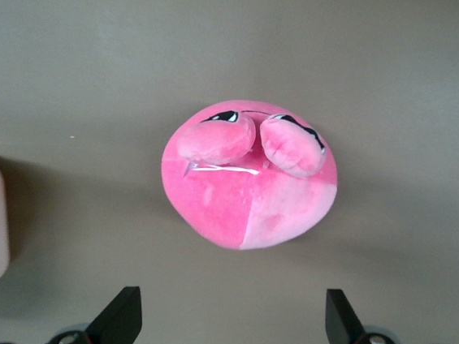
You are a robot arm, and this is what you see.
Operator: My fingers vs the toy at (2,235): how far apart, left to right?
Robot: Left 335 millimeters
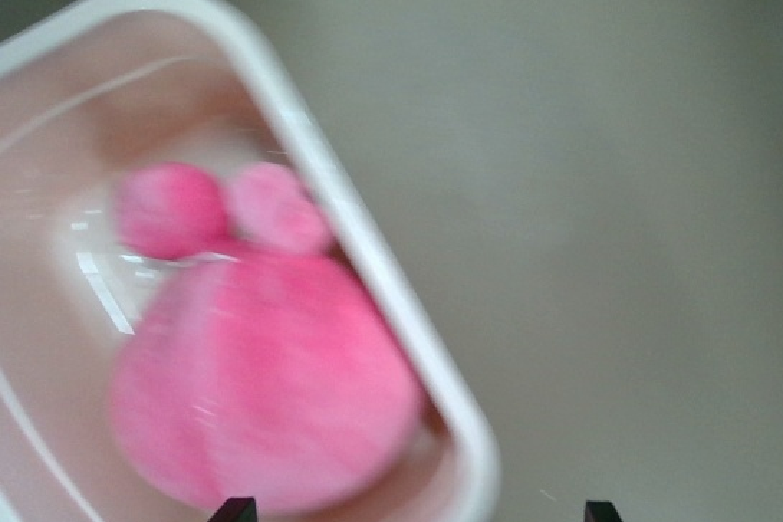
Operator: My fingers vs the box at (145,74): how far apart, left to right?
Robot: Left 183 millimeters
